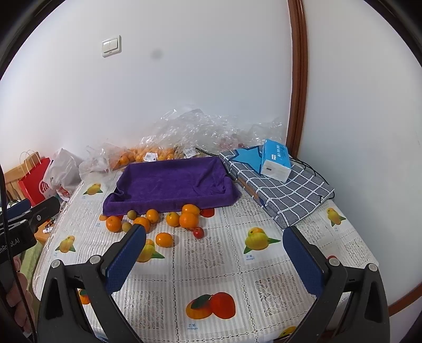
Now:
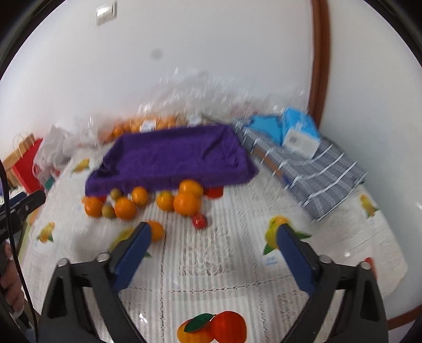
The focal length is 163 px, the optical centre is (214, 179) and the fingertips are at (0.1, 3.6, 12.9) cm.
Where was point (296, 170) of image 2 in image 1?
[271, 192]
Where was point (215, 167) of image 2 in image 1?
[207, 193]
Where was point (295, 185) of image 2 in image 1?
[268, 205]
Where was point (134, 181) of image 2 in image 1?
[146, 204]
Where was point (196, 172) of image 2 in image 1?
[194, 197]
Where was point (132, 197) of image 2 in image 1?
[146, 217]
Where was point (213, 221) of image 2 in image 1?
[208, 232]
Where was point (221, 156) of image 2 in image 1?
[212, 184]
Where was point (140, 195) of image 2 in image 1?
[153, 215]
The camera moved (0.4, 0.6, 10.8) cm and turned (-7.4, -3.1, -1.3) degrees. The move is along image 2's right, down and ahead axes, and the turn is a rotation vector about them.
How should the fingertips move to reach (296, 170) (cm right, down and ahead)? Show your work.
Same point in image 1: (271, 192)
Lens distortion: too large to triangulate
Depth ≈ 27.5 cm
Right of the camera ≈ 15.3 cm
Down from the camera ≈ -1.6 cm
Offset = (right, down, depth) - fingertips = (15.3, -1.6, 27.5) - (0.1, 3.6, 12.9) = (15.2, -5.2, 14.6) cm
Is that point where the fingertips would close? no
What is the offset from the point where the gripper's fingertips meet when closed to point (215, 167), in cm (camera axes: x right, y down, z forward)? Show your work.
Same point in image 1: (207, 193)
Lens distortion: small
Corrected for the turn = (207, 193) rotated by (7.4, 3.1, 1.3) degrees = (216, 172)
Shift in y = 172 - 167 = 5 px, too small to triangulate
Depth ≈ 33.4 cm
Right of the camera = (x - centre x) · depth / focal length = (215 - 214) · 33.4 / 163 = 0.2 cm
Down from the camera = (y - centre y) · depth / focal length = (167 - 179) · 33.4 / 163 = -2.5 cm
Offset = (right, down, depth) - fingertips = (0.2, -2.5, 33.4) - (0.1, 3.6, 12.9) = (0.1, -6.1, 20.5) cm
Is that point where the fingertips would close? no
